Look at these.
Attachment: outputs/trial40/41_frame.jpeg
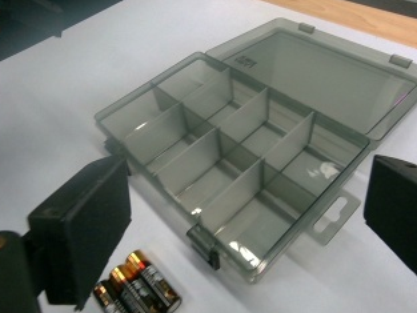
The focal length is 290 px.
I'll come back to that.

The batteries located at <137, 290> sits 8 inches from the camera.
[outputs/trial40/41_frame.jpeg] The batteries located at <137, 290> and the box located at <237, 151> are 5 inches apart.
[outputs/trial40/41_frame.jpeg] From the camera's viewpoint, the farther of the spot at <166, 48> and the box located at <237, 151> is the spot at <166, 48>.
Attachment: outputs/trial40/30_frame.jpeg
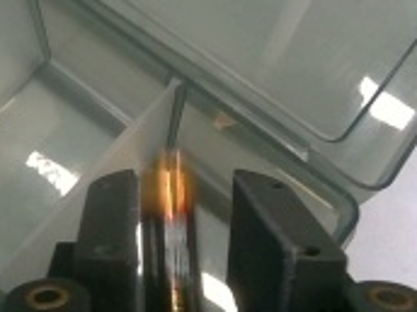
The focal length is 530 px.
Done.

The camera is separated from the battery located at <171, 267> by 5 inches.
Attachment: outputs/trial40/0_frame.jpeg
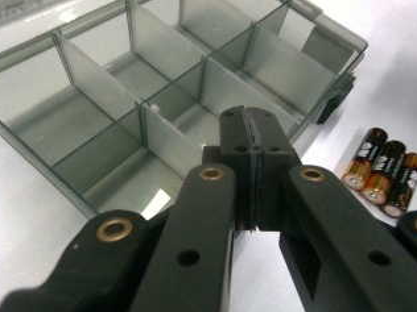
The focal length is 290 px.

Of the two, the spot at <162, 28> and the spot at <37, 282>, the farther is the spot at <162, 28>.
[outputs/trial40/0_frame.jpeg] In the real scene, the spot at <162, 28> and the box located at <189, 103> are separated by 2 inches, point to point.
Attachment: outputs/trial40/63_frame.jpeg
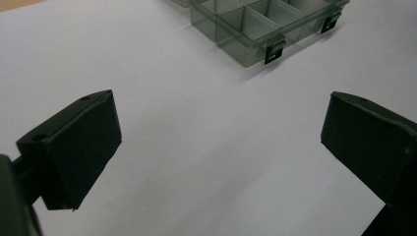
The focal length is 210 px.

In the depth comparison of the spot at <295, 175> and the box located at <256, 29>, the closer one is the spot at <295, 175>.
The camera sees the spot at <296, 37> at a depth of 11 inches.
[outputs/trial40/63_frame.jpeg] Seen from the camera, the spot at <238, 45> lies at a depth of 10 inches.
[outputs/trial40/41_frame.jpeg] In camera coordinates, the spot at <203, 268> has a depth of 8 inches.
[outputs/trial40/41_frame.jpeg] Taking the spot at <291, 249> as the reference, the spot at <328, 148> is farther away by 2 inches.
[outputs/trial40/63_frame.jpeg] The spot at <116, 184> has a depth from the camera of 7 inches.
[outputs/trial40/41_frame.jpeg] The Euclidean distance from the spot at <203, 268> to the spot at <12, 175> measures 9 inches.
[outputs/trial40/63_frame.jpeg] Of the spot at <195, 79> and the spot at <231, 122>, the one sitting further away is the spot at <195, 79>.
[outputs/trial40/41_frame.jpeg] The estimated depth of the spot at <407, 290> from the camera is 7 inches.
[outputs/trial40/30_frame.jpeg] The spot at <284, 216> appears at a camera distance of 3 inches.
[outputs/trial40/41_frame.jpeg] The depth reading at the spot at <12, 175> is 12 inches.
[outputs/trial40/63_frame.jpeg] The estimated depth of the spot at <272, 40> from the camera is 10 inches.
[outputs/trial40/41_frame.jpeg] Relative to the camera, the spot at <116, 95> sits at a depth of 14 inches.
